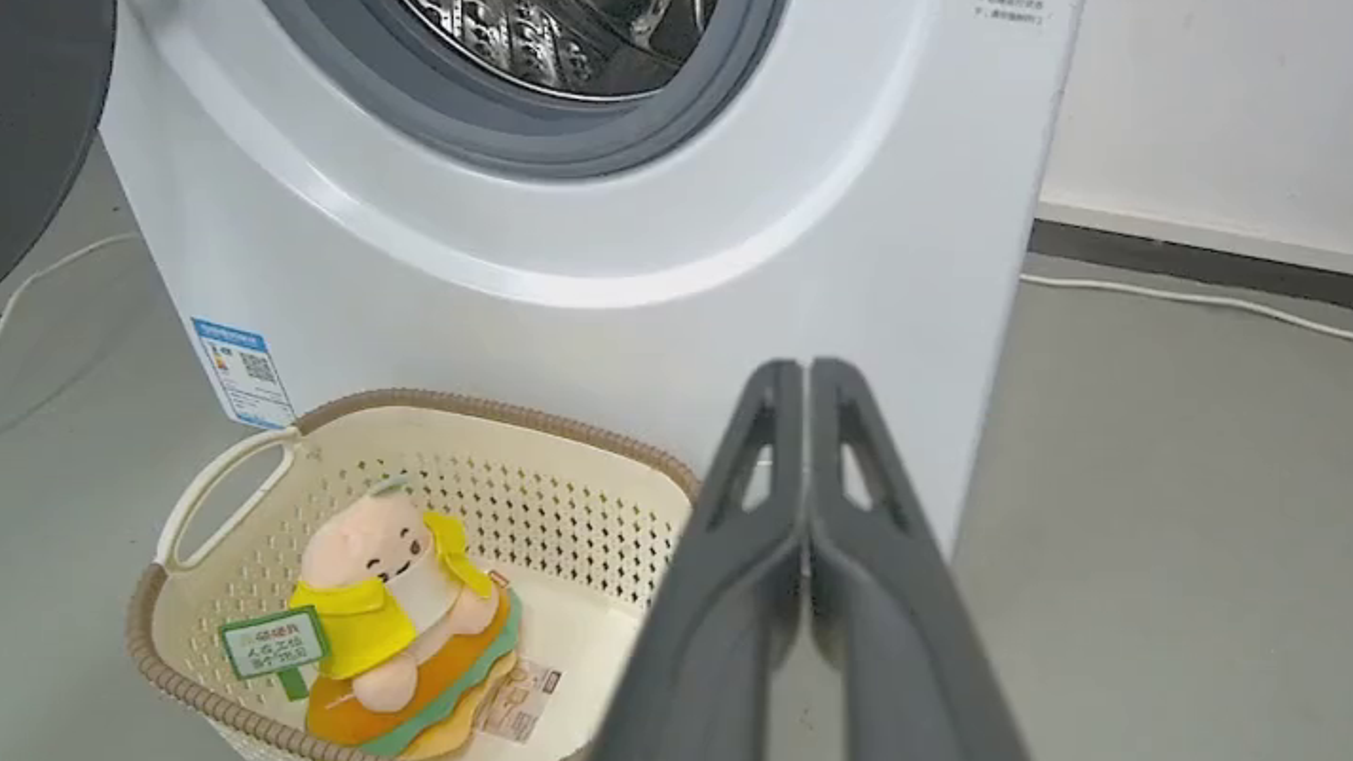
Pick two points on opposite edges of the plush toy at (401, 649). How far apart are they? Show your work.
Actual size ≈ 13.6 cm
Endpoints: (312, 536), (451, 712)
Apparent size = √((451 − 312)² + (712 − 536)²) = 224 px
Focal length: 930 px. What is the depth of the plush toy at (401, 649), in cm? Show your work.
Distance = focal length × actual size / apparent size = 930 × 13.6 / 224 = 56.5 cm
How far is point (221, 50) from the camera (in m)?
0.563
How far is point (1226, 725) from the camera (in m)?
0.623
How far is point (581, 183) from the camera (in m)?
0.544
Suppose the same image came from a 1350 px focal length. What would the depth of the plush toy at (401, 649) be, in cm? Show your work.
Distance = focal length × actual size / apparent size = 1350 × 13.6 / 224 = 82.0 cm
